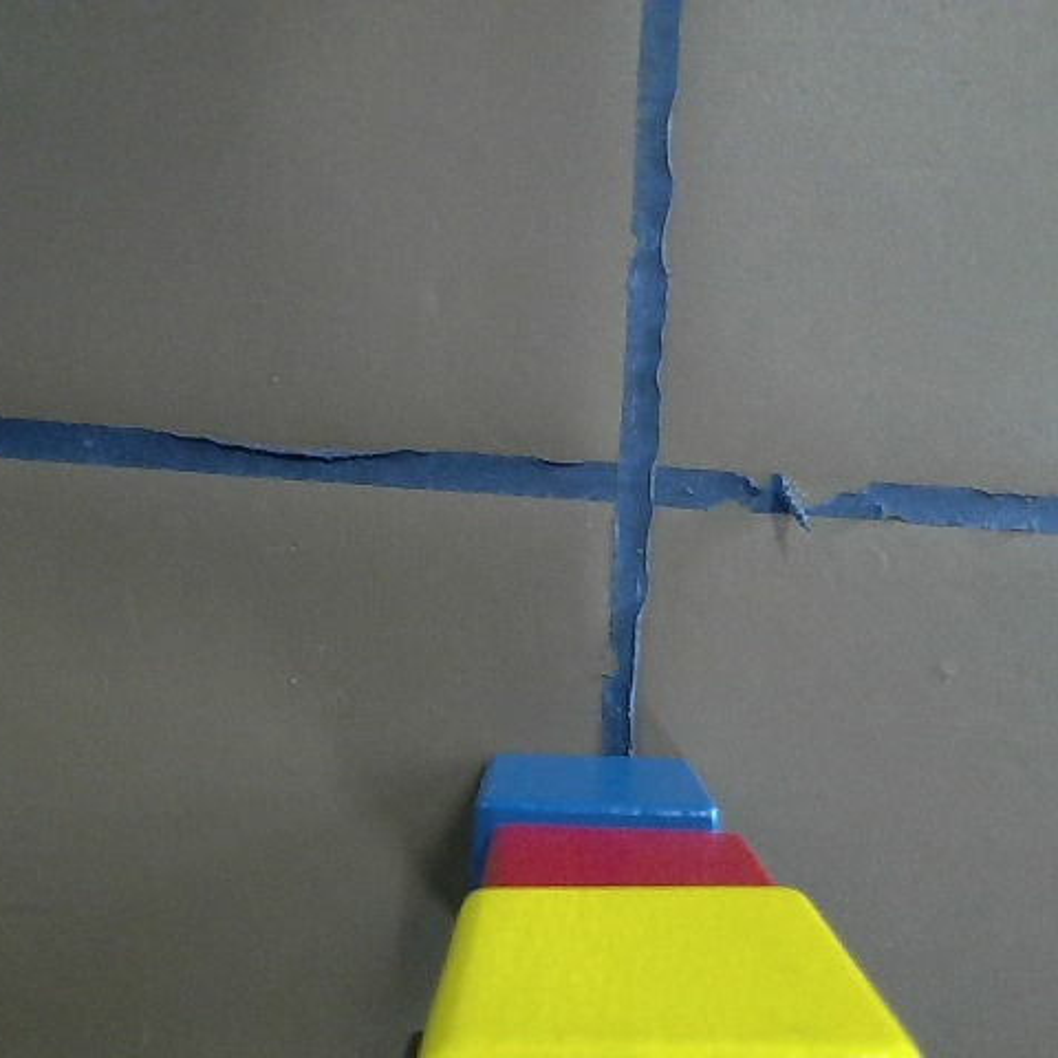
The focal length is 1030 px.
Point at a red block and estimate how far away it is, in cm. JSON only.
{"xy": [525, 854], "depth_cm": 18.5}
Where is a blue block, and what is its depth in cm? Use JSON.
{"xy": [671, 799], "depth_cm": 21.4}
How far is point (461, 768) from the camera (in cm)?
25.2
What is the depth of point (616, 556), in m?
0.254
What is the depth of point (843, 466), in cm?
25.7
